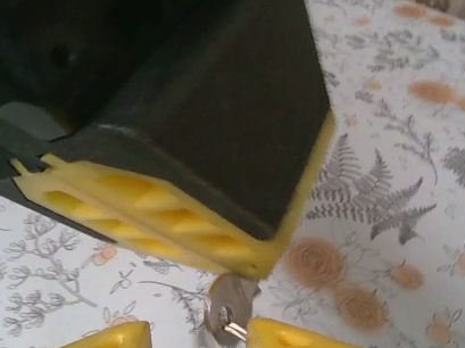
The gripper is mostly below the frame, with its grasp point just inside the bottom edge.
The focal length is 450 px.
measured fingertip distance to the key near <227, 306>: 0.01 m
